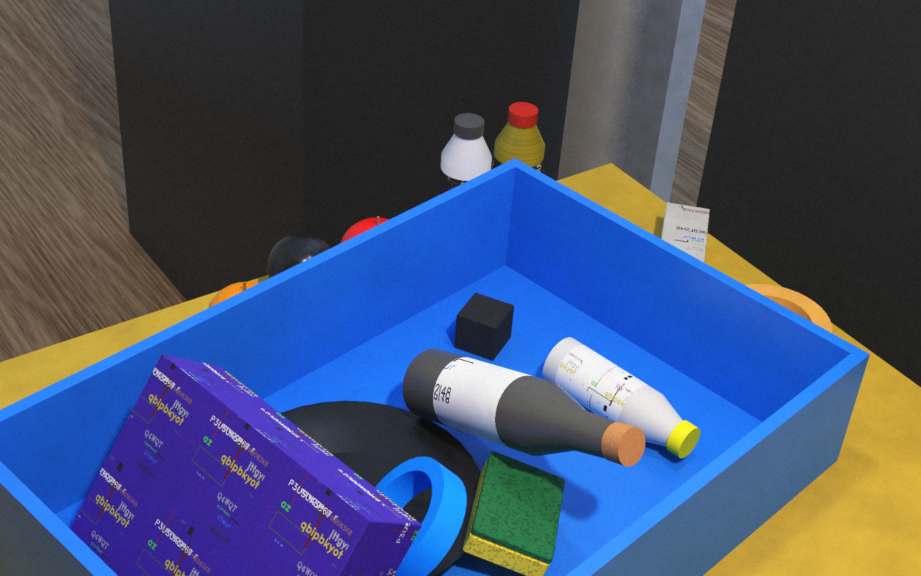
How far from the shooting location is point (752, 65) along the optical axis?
1608 millimetres

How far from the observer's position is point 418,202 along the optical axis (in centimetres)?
233.8

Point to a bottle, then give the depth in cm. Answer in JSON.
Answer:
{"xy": [618, 396], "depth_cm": 120.4}

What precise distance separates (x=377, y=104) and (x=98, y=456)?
1151 millimetres

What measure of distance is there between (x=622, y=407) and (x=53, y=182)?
2.208 metres

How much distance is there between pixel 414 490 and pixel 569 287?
35.5 cm

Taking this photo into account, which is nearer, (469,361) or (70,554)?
(70,554)

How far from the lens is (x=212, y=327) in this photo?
1139 mm

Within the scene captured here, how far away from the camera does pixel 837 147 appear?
153.6cm

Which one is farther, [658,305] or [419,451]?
[658,305]

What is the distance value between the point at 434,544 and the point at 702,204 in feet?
2.845

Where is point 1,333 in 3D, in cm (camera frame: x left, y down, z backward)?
(88.3, 8.8, -267.9)

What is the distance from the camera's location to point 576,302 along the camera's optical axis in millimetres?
1365

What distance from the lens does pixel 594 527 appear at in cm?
113.3

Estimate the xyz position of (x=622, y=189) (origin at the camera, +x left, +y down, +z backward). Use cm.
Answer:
(-18.1, -11.1, -155.9)

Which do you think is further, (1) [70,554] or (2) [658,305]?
(2) [658,305]

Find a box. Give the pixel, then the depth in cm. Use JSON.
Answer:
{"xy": [232, 490], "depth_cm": 95.0}

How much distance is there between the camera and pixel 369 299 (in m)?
1.278

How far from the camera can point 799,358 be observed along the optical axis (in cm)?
119.1
